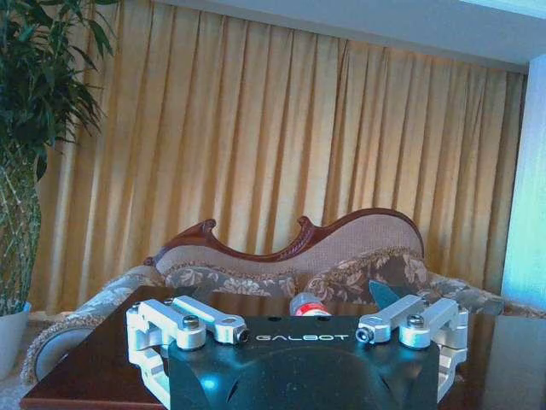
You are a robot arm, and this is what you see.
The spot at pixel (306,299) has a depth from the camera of 2.2 ft.
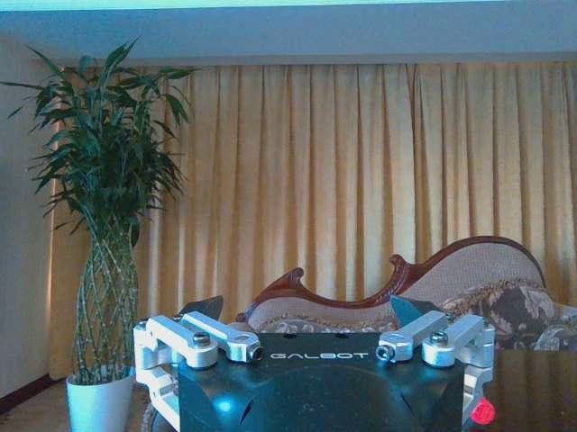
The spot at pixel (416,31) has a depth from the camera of 6.7 ft.
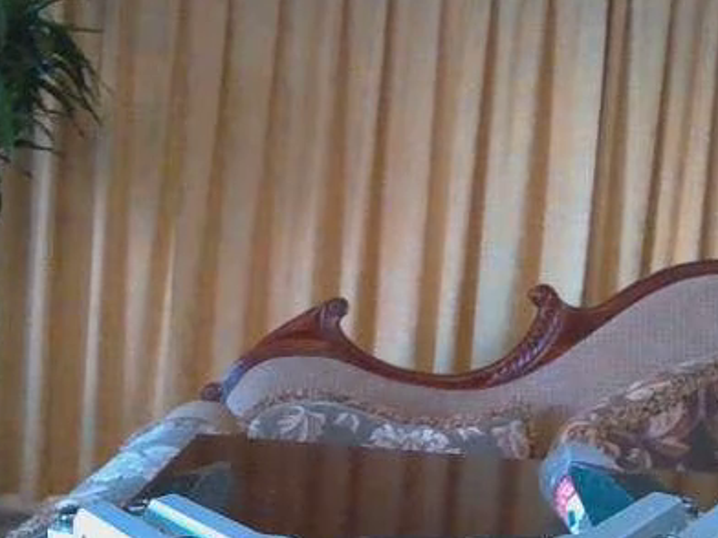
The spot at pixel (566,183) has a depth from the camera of 8.0 ft.
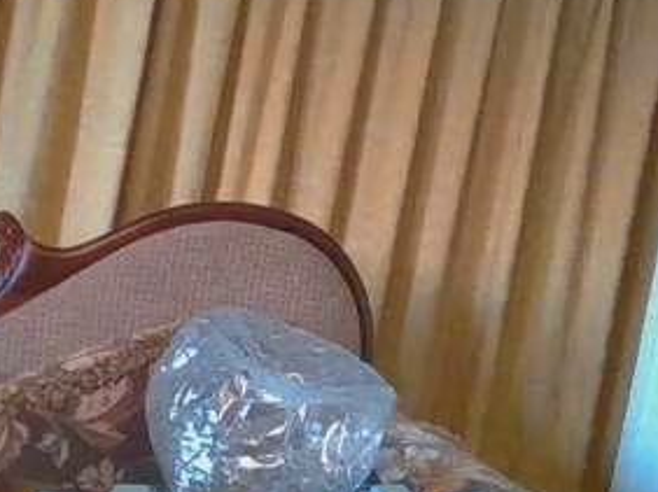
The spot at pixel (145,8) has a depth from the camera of 7.6 ft.
